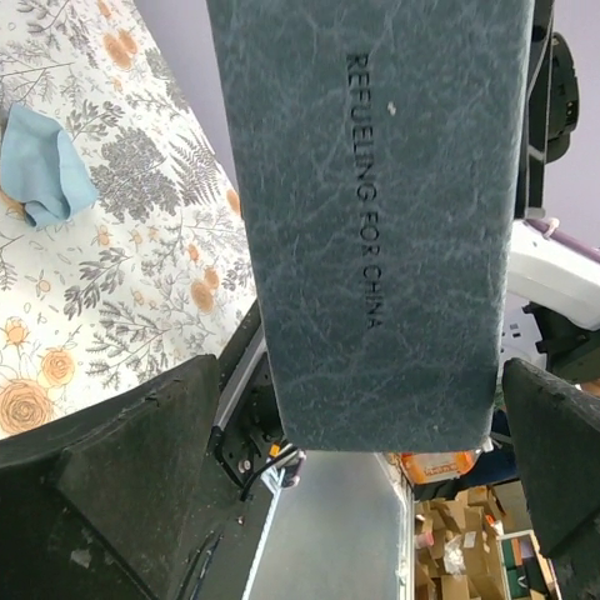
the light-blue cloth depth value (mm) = 390
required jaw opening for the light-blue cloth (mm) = 62
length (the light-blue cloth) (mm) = 89
